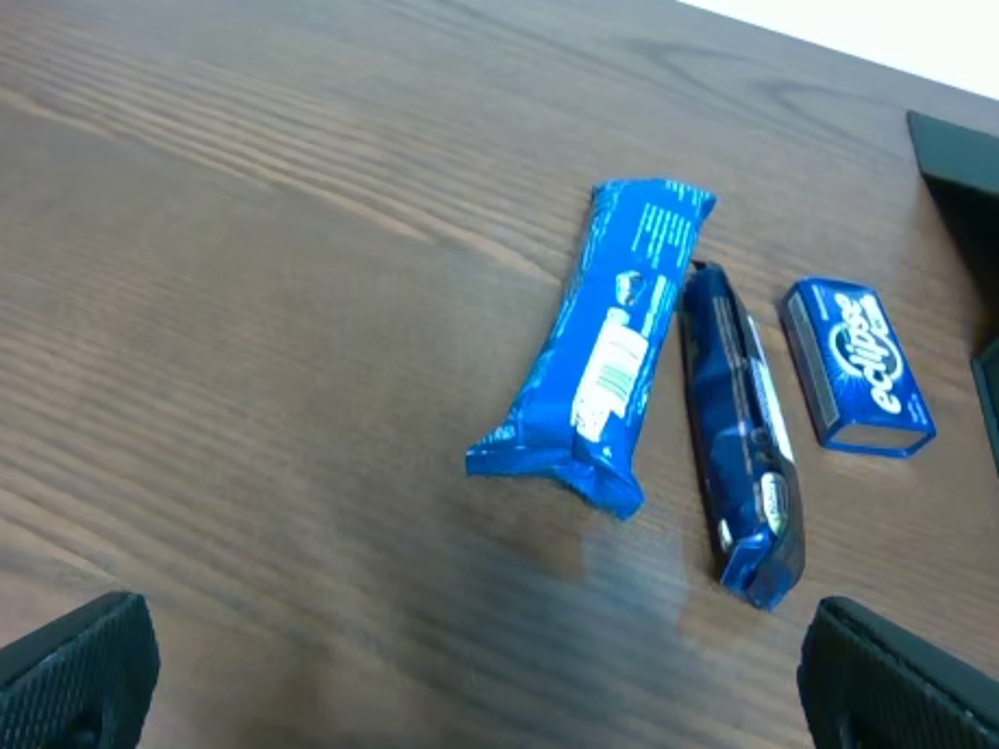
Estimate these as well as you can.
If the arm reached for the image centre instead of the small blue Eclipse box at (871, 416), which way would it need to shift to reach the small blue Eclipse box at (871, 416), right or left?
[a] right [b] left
a
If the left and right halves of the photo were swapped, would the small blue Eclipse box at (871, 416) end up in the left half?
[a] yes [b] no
a
